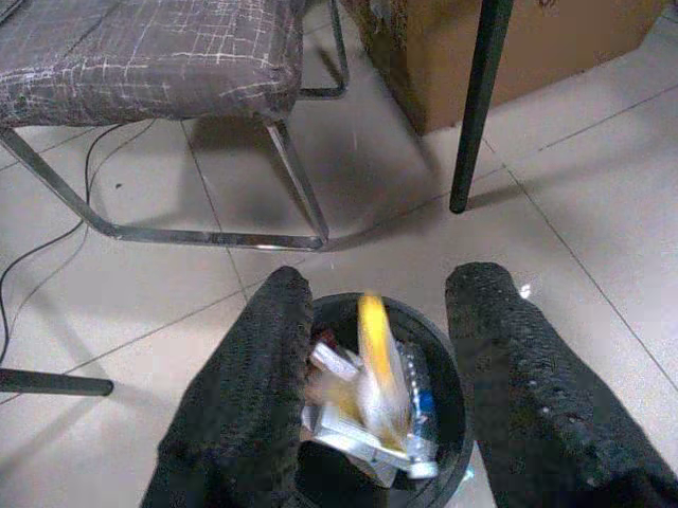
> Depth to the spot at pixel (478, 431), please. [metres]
0.073 m.
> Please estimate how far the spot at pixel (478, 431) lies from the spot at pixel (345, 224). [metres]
0.743 m.
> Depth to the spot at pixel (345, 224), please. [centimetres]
81.1 cm.
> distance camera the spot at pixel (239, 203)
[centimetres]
85.3 cm.
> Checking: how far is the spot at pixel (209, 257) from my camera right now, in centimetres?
81.9 cm.
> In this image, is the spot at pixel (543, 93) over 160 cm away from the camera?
No.
